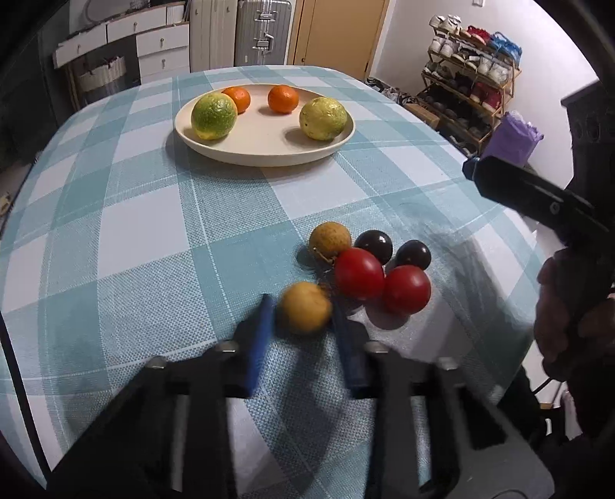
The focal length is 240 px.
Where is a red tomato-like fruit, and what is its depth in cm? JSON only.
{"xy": [359, 274], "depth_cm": 13.1}
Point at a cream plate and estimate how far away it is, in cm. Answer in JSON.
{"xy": [263, 137], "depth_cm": 24.8}
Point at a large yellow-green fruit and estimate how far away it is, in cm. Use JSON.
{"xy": [214, 111], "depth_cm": 19.7}
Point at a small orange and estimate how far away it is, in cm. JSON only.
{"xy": [283, 98], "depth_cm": 27.1}
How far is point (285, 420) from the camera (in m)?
0.101
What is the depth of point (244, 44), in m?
1.240
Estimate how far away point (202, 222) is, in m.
0.172
